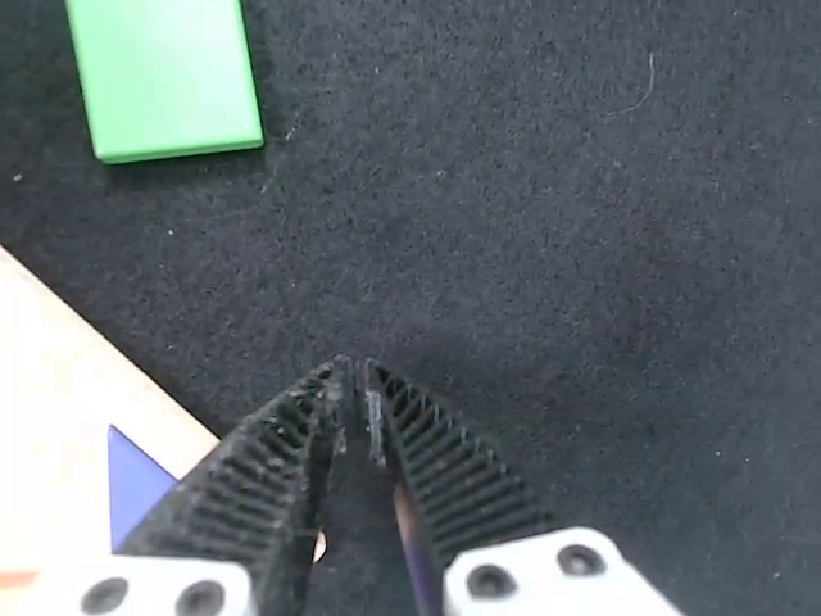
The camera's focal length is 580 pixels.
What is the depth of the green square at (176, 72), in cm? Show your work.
Physical size ≈ 3.6 cm
Opposite edges: (80, 83), (251, 64)
Size in the image = √((251 - 80)² + (83 - 64)²) = 172 px
Depth = focal length · physical size / size in the image = 580 · 3.6 / 172 = 12.1 cm
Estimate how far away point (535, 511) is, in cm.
8.8
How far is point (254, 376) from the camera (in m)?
0.145
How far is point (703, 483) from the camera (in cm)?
17.7
